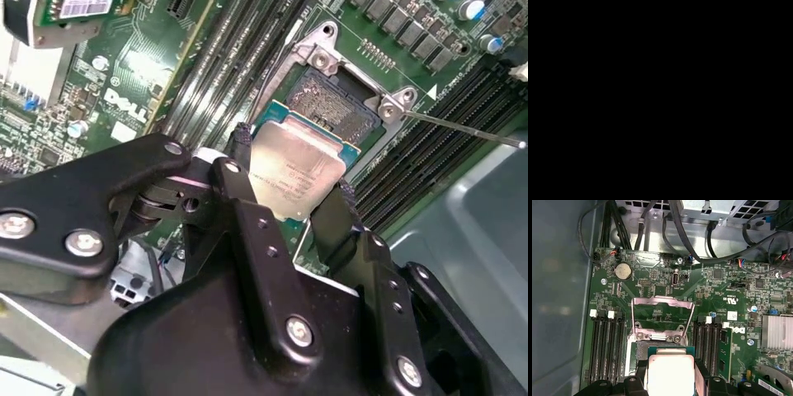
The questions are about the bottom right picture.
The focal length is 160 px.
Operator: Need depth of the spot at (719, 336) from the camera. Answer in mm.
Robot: 201
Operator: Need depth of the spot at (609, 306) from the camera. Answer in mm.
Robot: 203
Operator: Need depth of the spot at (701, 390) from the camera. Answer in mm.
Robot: 117
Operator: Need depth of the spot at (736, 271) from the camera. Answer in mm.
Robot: 215
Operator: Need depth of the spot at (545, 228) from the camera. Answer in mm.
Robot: 114
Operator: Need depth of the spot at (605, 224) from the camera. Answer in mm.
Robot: 223
